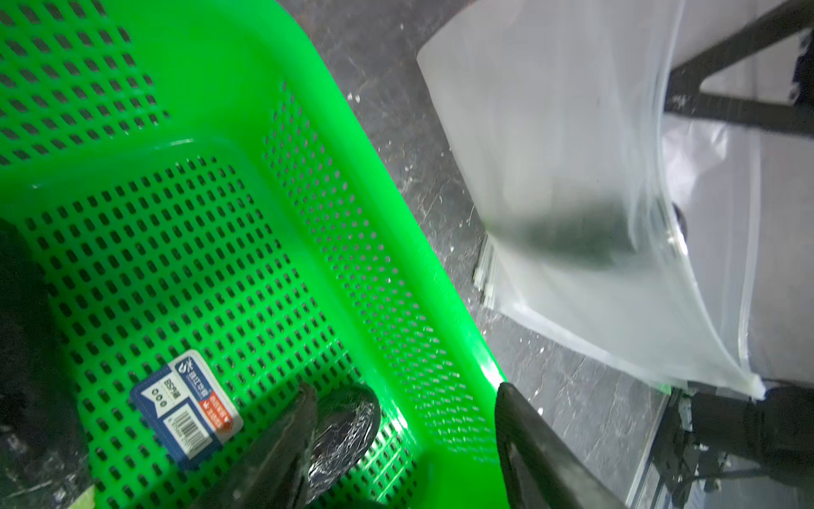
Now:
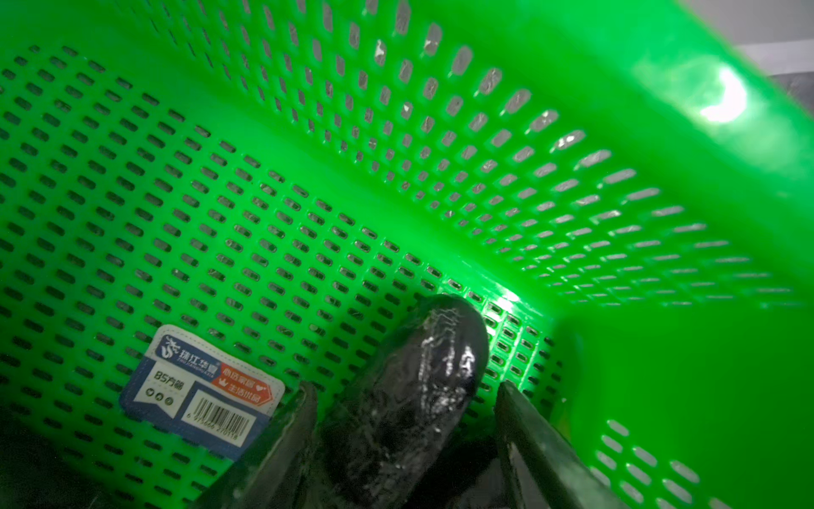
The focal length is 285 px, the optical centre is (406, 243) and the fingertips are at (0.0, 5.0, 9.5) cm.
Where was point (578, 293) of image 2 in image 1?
[439, 436]
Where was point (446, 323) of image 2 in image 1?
[366, 412]
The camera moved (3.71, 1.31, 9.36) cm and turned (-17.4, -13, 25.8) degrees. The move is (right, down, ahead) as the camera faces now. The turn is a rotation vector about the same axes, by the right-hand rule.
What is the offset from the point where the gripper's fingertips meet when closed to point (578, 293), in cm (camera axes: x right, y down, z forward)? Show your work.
Same point in image 1: (439, 436)
Lens distortion: small, but non-square pixels can throw off triangulation
Depth by eye ≈ 12.7 cm
Right of the camera = (x - centre x) · depth / focal length = (578 - 406) · 12.7 / 285 = 7.7 cm
Down from the camera = (y - centre y) · depth / focal length = (293 - 243) · 12.7 / 285 = 2.2 cm
Offset = (right, down, depth) - fingertips = (7.7, 2.2, 12.7) - (0.0, 5.0, 9.5) = (7.7, -2.8, 3.2) cm
Between the fingers? no
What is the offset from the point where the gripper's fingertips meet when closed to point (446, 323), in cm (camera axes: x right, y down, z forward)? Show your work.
Same point in image 1: (366, 412)
Lens distortion: small, but non-square pixels can throw off triangulation
Depth by eye ≈ 10.2 cm
Right of the camera ≈ 1.4 cm
Down from the camera ≈ 2.7 cm
Offset = (right, down, depth) - fingertips = (1.4, 2.7, 10.2) - (0.0, 5.0, 9.5) = (1.4, -2.3, 0.7) cm
Between the fingers? no
